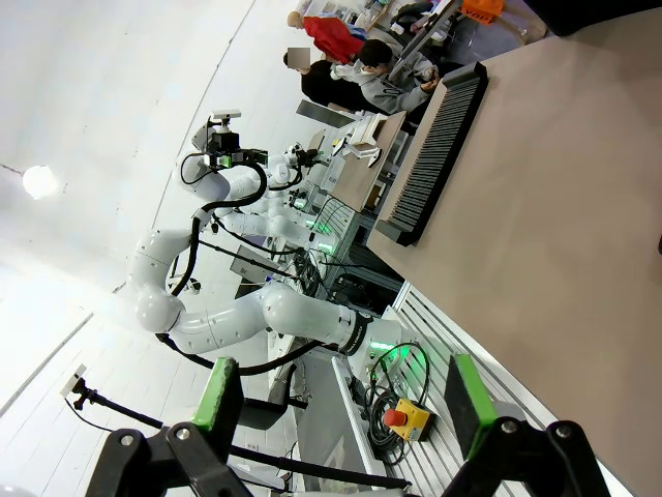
1. Which object lies further away from the lens, the spot at [249, 403] or the spot at [196, 74]?
A: the spot at [196, 74] B: the spot at [249, 403]
A
2. In the actual world, the spot at [98, 32] is how far from the spot at [621, 418]?
A: 6.05 metres B: 12.09 metres
A
3. Say which is more distant from the camera: the spot at [154, 416] or the spot at [98, 32].
A: the spot at [154, 416] B: the spot at [98, 32]
B
4. Okay, the spot at [349, 158] versus the spot at [40, 249]: which one's closer to the camera?
A: the spot at [40, 249] B: the spot at [349, 158]
B
5. Depth reading at the spot at [621, 418]?
A: 0.26 metres B: 0.41 metres
A
6. Distance of the spot at [40, 249] relative to the spot at [249, 403]?
A: 5.49 metres B: 8.01 metres C: 11.69 metres D: 3.77 metres
D
